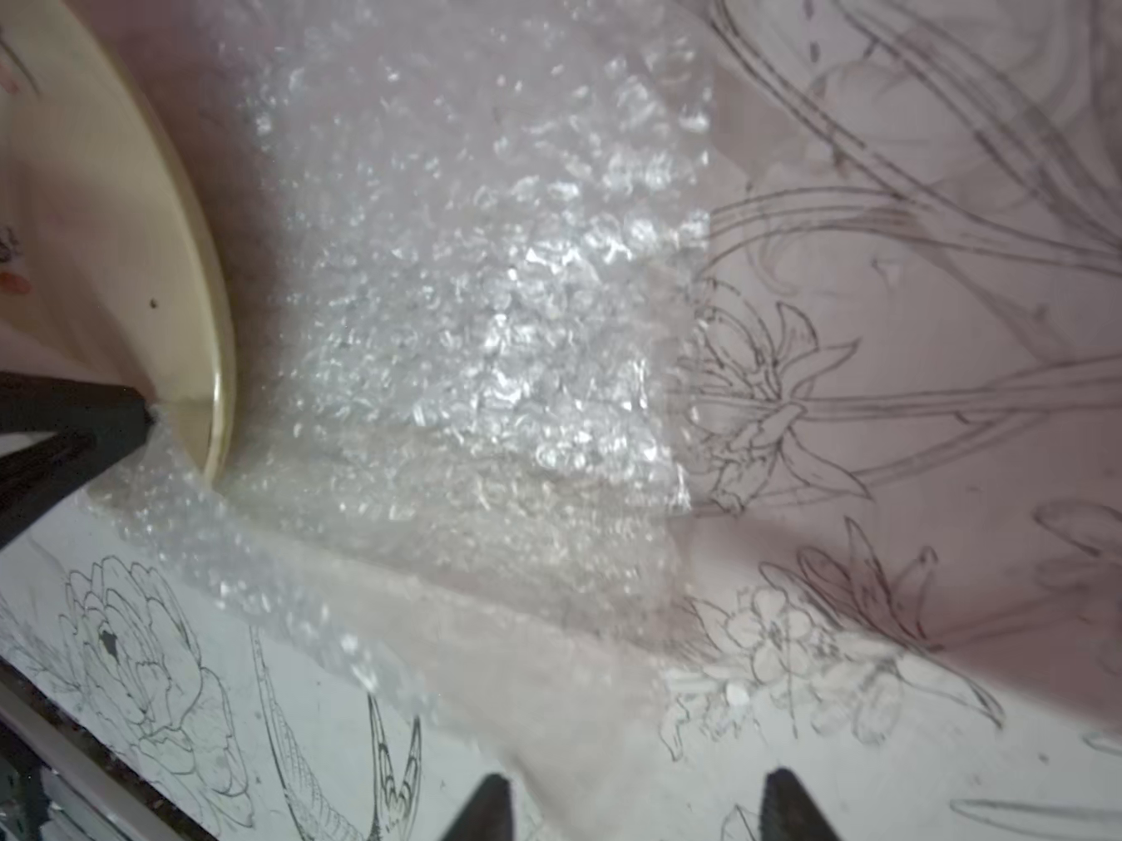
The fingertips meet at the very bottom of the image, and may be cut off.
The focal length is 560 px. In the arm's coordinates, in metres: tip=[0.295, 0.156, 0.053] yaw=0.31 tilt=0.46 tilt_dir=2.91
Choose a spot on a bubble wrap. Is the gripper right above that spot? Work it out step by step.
Bubble wrap: pixel (442, 160)
Going straight down, the gripper lands at: (714, 671)
Offset right in the picture ≈ -0.070 m
Offset up in the picture ≈ 0.111 m
Picture right, in the arm's axes = (cos(yaw), sin(yaw)) = (cos(0.31), sin(0.31)) = (0.952, 0.305)
Picture up, in the arm's axes = (-sin(yaw), cos(yaw)) = (-0.305, 0.952)
Move = offset right × picture right + offset up × picture up = -0.070 × (0.952, 0.305) + 0.111 × (-0.305, 0.952) = (-0.100, 0.084) m
New position = tip + move = (0.295, 0.156) + (-0.100, 0.084) = (0.195, 0.240) m
Length of the move = √((-0.100)² + 0.084²) = 0.131 m
Lined up (within 0.02 m)? 0.131 ≥ 0.02, so no
